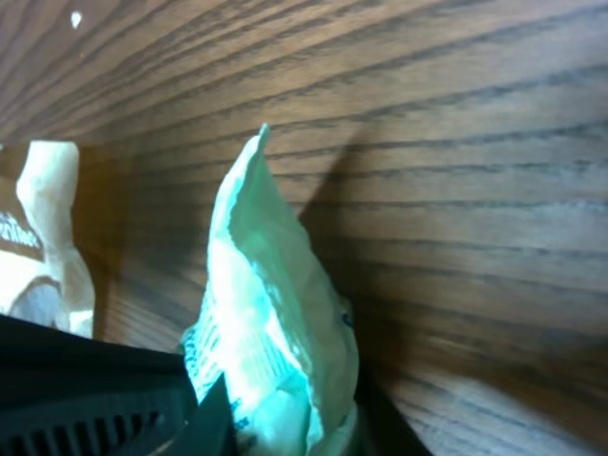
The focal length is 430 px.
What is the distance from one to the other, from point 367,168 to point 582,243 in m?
0.049

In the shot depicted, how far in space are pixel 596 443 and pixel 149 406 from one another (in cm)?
11.4

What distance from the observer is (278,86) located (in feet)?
0.395

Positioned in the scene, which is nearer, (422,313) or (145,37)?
(422,313)

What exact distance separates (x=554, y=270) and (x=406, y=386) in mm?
46

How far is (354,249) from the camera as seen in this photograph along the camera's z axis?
0.366 feet

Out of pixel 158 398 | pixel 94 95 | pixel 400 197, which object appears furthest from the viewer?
pixel 94 95

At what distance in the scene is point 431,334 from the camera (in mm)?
101

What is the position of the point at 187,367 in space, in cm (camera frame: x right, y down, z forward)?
(-3.4, 4.1, 12.7)

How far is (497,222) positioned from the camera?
0.088 meters

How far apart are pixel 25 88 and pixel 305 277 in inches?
9.05

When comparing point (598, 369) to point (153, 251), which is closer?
point (598, 369)

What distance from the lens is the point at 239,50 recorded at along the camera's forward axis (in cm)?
12.9

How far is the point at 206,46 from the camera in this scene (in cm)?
13.7

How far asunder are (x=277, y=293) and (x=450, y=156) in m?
0.048

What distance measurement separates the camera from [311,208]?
119 mm

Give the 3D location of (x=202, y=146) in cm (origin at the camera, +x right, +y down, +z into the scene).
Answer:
(-3.4, -2.7, 14.6)

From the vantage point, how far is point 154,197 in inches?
6.62

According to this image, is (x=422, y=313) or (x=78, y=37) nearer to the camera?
(x=422, y=313)

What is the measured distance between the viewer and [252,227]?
0.281ft

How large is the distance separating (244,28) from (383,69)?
5.0cm

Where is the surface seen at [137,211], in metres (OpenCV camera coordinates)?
(-0.069, -0.007, 0.178)

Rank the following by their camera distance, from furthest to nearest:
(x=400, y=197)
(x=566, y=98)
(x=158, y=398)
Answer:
(x=158, y=398)
(x=400, y=197)
(x=566, y=98)
